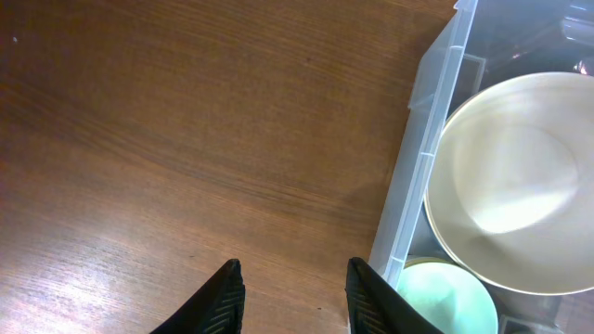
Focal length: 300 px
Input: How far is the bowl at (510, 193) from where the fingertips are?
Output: approximately 32.7 cm
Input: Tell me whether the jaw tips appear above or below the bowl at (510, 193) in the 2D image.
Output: below
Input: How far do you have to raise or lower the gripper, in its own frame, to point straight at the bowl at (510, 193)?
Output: down by 9.6 cm
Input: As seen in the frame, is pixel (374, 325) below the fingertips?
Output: yes
